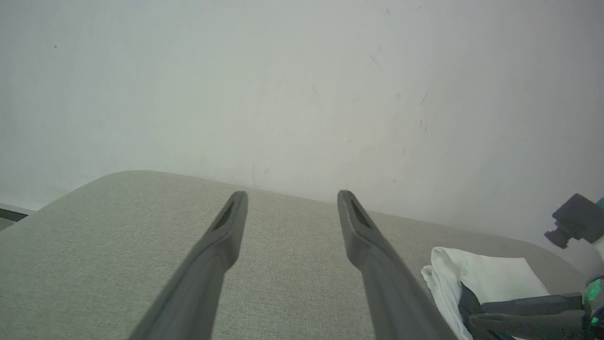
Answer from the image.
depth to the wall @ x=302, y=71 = 53.7 cm
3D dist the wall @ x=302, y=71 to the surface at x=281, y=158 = 22.7 cm
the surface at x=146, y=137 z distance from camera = 60.9 cm
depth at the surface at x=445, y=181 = 64.3 cm
